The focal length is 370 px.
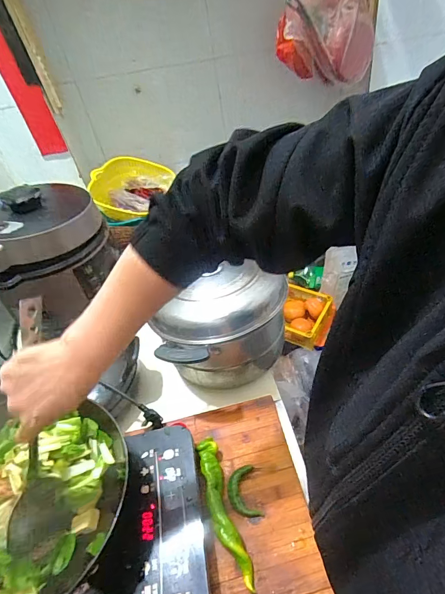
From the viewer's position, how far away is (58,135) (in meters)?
1.330

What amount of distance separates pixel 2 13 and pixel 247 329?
102.1 cm

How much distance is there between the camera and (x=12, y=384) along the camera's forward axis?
0.371m

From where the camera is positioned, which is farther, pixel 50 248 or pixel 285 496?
pixel 50 248

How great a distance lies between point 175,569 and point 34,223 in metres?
0.676

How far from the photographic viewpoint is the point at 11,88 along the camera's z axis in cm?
117.6

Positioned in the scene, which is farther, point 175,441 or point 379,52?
point 379,52

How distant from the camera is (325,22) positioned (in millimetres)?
1067

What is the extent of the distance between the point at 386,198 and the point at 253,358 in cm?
52.1

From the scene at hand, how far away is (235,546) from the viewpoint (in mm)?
479

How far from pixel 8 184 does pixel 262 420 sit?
113.9cm

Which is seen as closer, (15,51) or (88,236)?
(88,236)

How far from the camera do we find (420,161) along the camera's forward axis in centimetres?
19.9

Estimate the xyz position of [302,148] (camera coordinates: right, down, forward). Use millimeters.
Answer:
(61, -107, 282)

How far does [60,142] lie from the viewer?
1.346 metres

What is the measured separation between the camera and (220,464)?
1.973 ft

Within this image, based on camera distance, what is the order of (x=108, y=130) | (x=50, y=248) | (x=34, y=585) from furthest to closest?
(x=108, y=130), (x=50, y=248), (x=34, y=585)

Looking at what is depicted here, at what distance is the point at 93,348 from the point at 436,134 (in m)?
0.338

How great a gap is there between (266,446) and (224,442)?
7.5 centimetres

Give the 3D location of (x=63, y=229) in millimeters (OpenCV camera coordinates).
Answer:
(-311, -128, 793)

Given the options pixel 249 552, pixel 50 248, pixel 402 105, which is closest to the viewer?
pixel 402 105

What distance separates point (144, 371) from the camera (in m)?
0.837

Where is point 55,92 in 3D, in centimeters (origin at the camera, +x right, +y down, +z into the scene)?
(-49.3, -60.5, 125.5)
